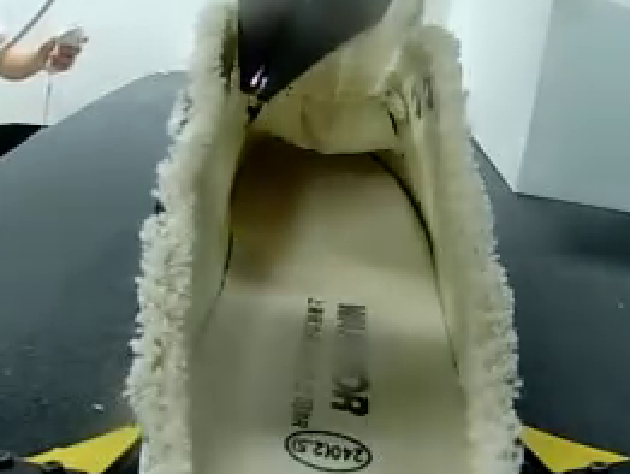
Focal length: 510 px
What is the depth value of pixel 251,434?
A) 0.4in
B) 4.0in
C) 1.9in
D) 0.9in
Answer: B
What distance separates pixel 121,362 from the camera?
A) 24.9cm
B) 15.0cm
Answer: B
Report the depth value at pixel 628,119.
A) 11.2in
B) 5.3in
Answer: A
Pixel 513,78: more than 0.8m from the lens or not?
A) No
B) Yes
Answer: A
